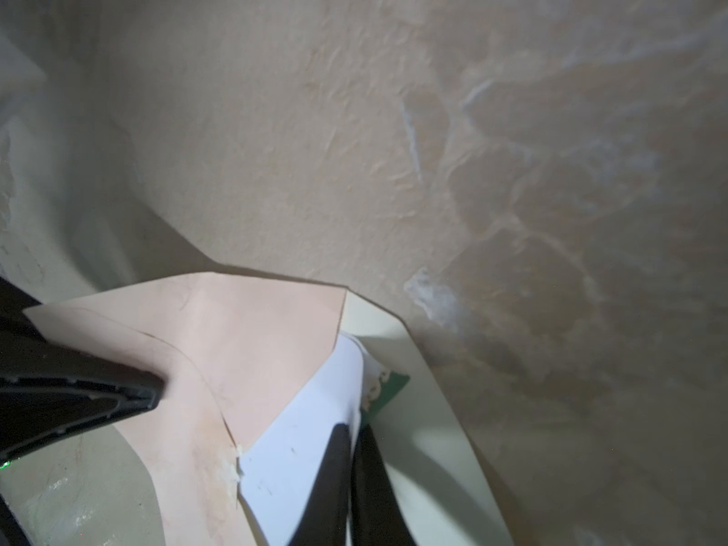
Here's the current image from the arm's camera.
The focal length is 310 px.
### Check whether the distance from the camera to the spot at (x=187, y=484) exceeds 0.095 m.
Yep.

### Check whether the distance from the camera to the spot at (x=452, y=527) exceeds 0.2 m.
Nope.

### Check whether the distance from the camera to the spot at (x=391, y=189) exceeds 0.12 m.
Nope.

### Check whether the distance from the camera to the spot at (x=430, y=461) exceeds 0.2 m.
Nope.

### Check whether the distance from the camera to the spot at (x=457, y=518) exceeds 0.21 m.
Nope.

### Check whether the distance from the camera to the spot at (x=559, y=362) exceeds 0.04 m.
Yep.

